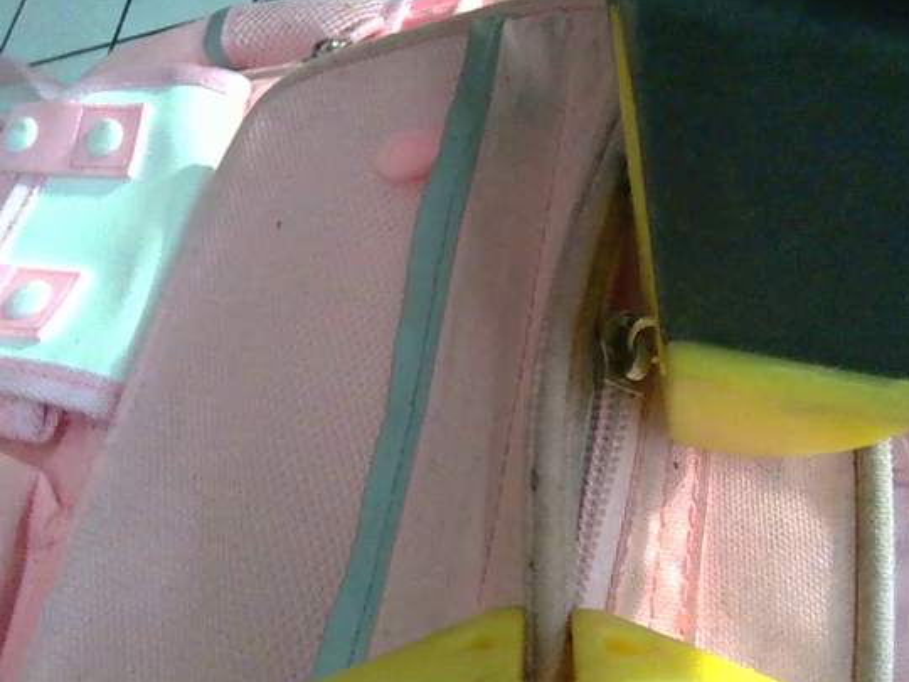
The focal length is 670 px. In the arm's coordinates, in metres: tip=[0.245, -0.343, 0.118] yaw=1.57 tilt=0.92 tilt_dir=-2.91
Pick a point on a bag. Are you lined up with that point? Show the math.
Bag: at (342, 268)
Spot straight below the gripper: (566, 650)
Gap right in the image ≈ -0.050 m
Gap up in the image ≈ 0.081 m
Image right, in the arm's axes = (cos(yaw), sin(yaw)) = (cos(1.57), sin(1.57)) = (0.001, 1.000)
Image up, in the arm's axes = (-sin(yaw), cos(yaw)) = (-1.000, 0.001)
Move = gap right × image right + gap up × image up = -0.050 × (0.001, 1.000) + 0.081 × (-1.000, 0.001) = (-0.081, -0.050) m
Goal = tip + move = (0.245, -0.343) + (-0.081, -0.050) = (0.164, -0.393) m
Distance to move = √((-0.081)² + (-0.050)²) = 0.095 m
Lined up (within 0.02 m)? 0.095 ≥ 0.02, so no
